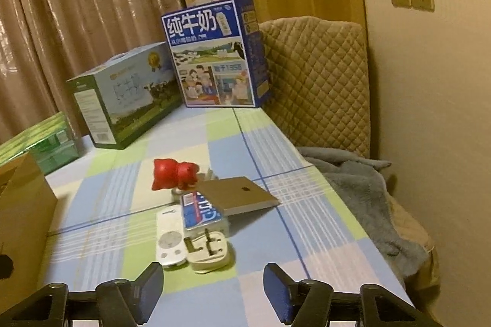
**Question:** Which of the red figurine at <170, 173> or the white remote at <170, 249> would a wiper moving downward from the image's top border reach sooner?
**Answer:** The red figurine.

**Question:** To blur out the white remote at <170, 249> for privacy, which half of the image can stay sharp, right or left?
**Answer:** Right.

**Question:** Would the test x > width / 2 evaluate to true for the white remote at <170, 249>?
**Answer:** No.

